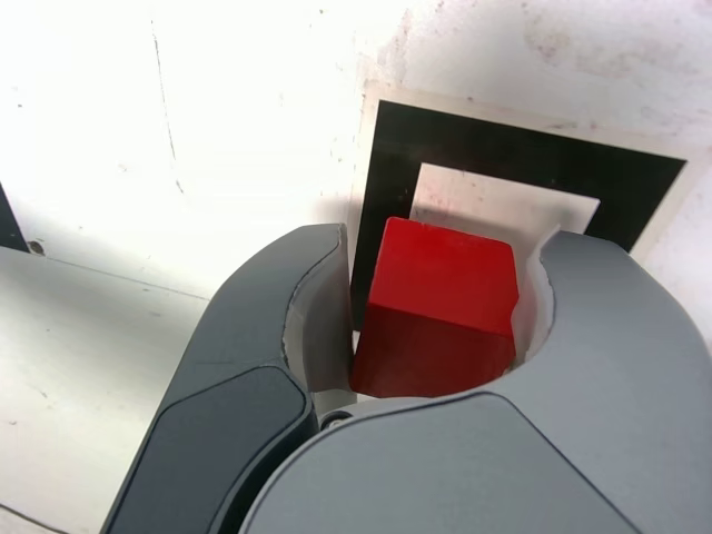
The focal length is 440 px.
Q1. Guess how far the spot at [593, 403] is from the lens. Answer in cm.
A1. 6.1 cm

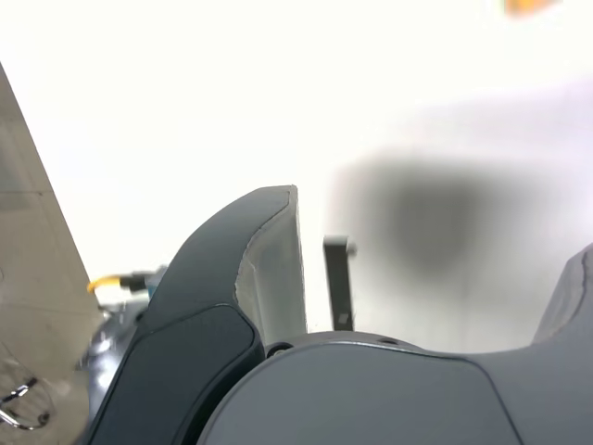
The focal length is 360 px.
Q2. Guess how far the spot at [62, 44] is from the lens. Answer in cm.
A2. 29.4 cm

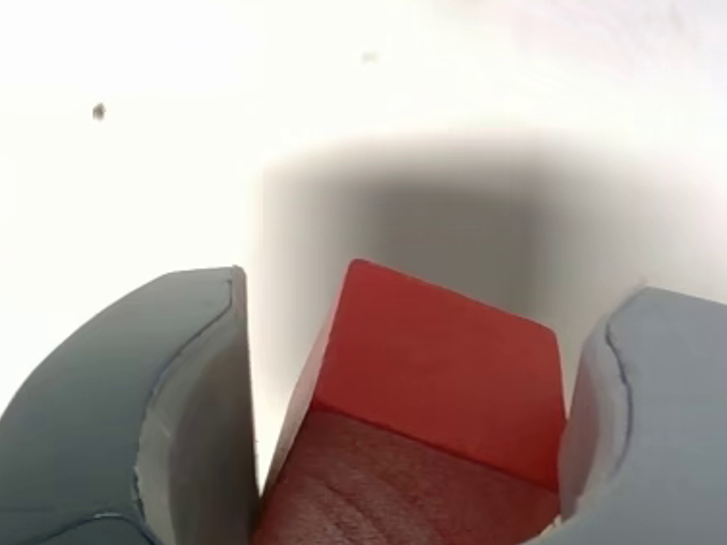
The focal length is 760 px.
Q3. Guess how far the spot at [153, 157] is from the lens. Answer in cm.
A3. 22.2 cm

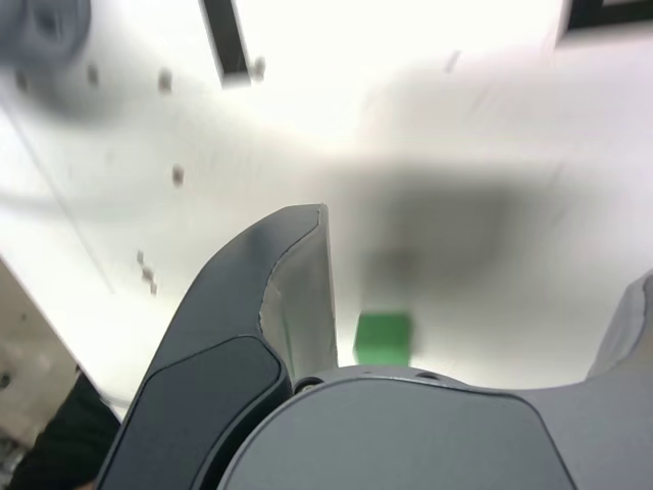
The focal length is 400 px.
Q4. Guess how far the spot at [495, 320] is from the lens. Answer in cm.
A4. 31.7 cm

